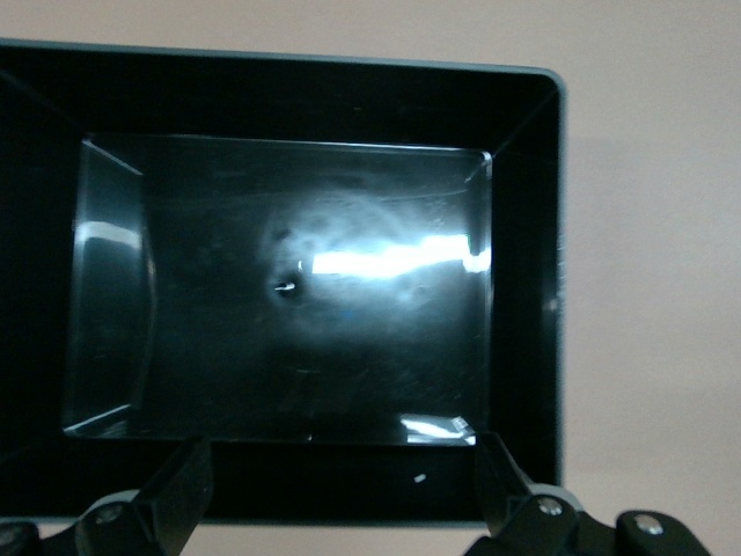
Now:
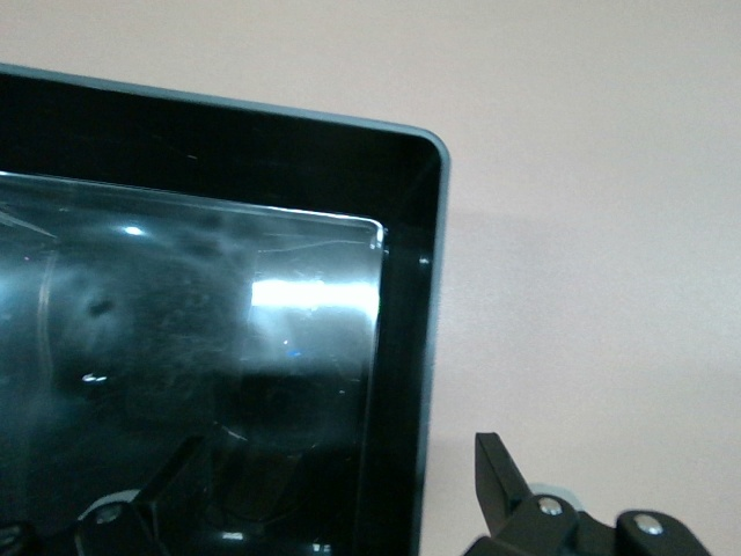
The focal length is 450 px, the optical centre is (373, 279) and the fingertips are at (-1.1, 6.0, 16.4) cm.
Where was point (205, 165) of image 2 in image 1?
[364, 114]
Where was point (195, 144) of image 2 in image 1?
[364, 98]
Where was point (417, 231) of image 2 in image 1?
[534, 159]
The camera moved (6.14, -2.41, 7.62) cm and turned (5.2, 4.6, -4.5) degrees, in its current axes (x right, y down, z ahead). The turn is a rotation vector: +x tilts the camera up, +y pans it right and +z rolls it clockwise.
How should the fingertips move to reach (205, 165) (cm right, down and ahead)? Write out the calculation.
Match in image 1: (364, 114)
Lens distortion: small
Corrected for the turn = (364, 114) rotated by (-5.2, -4.6, 4.5) degrees = (340, 157)
Parallax in x = 340 - 205 = 135 px
Pixels from centre = 340 - 373 = -33 px
Depth = (focal length · move right - pixels from centre · move ahead) / parallax = (450 · 6.14 - (-33) · 7.62) / 135 = (2763 - (-251.46)) / 135 = 3014.46 / 135 = 22.3 cm
Right of the camera = (x - centre x) · depth / focal length = (205 - 373) · 22.3 / 450 = -8.3 cm
Down from the camera = (y - centre y) · depth / focal length = (165 - 279) · 22.3 / 450 = -5.6 cm
From the fingertips = (right, down, depth) - fingertips = (-8.3, -5.6, 22.3) - (-1.1, 6.0, 16.4) = (-7.2, -11.6, 5.9) cm
Between the fingers? no
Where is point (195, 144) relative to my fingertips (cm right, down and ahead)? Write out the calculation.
Match in image 1: (364, 98)
Lens distortion: small
Corrected for the turn = (364, 98) rotated by (-5.2, -4.6, 4.5) degrees = (341, 142)
Parallax in x = 341 - 195 = 146 px
Pixels from centre = 341 - 373 = -32 px
Depth = (focal length · move right - pixels from centre · move ahead) / parallax = (450 · 6.14 - (-32) · 7.62) / 146 = (2763 - (-243.84)) / 146 = 3006.84 / 146 = 20.6 cm
Right of the camera = (x - centre x) · depth / focal length = (195 - 373) · 20.6 / 450 = -8.1 cm
Down from the camera = (y - centre y) · depth / focal length = (144 - 279) · 20.6 / 450 = -6.2 cm
From the fingertips = (right, down, depth) - fingertips = (-8.1, -6.2, 20.6) - (-1.1, 6.0, 16.4) = (-7.0, -12.2, 4.2) cm
Between the fingers? no
